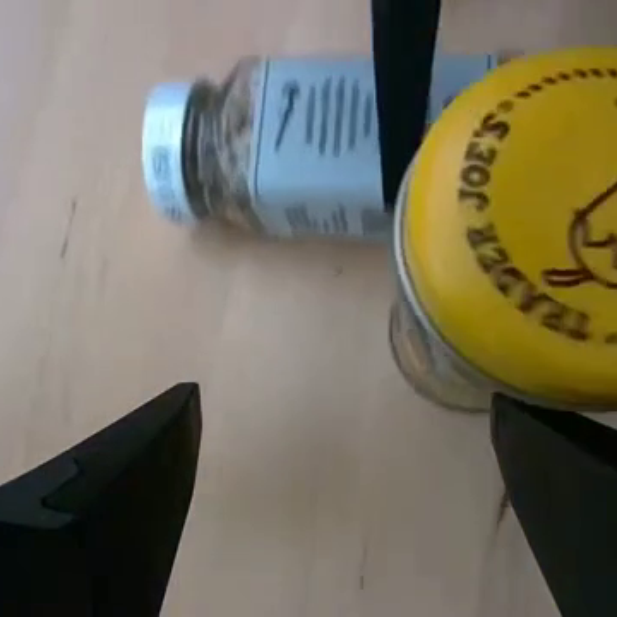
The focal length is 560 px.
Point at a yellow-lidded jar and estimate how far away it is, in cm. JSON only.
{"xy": [604, 213], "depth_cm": 7.1}
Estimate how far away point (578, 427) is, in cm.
8.4
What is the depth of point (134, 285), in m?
0.202
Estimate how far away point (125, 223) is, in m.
0.207
